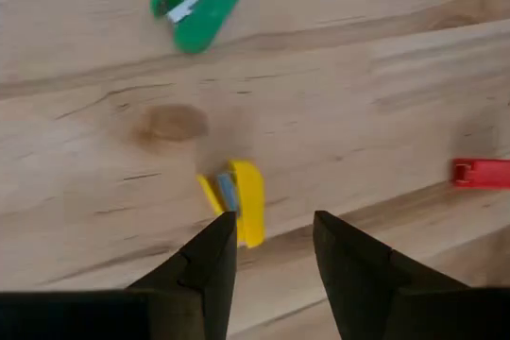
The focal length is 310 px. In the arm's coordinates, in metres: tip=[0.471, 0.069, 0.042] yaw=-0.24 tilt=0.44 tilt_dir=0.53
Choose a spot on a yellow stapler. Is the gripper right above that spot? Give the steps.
Yellow stapler: pixel (237, 200)
Spot straight below the gripper: (251, 206)
Error right in the picture ≈ -0.006 m
Error up in the picture ≈ 0.003 m
Picture right, in the arm's axes = (cos(yaw), sin(yaw)) = (cos(-0.24), sin(-0.24)) = (0.971, -0.238)
Picture up, in the arm's axes = (-sin(yaw), cos(yaw)) = (0.238, 0.971)
Move = error right × picture right + error up × picture up = -0.006 × (0.971, -0.238) + 0.003 × (0.238, 0.971) = (-0.005, 0.004) m
New position = tip + move = (0.471, 0.069) + (-0.005, 0.004) = (0.466, 0.073) m
Distance to move = √((-0.005)² + 0.004²) = 0.006 m
Lined up (within 0.02 m)? 0.006 < 0.02, so yes
